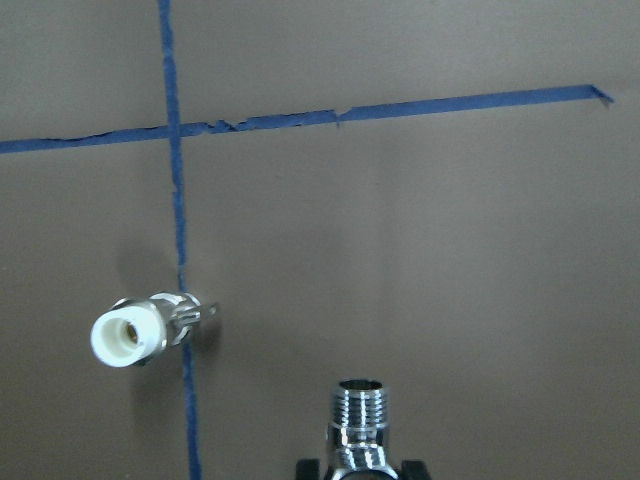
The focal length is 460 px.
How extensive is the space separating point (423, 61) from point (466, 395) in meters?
0.243

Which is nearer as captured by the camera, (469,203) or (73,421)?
(469,203)

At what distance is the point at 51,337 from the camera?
1.225ft

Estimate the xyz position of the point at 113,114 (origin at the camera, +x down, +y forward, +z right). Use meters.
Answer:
(-0.098, 0.366, -0.165)

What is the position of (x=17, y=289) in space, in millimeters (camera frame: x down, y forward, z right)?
(42, 377, -248)

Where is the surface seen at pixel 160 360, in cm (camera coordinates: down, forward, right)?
(9.5, 36.1, -12.6)

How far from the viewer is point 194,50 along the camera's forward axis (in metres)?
0.358

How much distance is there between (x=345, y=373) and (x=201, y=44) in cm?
27.4

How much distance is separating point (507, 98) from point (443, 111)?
0.148 feet

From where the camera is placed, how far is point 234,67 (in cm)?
35.4

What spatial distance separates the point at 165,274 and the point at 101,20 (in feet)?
0.686

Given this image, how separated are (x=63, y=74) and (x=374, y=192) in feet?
0.878

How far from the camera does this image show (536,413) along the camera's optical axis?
326mm

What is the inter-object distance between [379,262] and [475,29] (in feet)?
0.594

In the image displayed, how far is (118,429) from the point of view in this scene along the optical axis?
0.366 m

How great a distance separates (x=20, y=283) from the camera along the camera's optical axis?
1.237ft

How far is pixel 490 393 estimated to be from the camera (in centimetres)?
33.0

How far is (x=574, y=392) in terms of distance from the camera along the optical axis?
0.322 metres

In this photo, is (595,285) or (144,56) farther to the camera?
(144,56)

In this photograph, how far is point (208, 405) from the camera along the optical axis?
356 mm
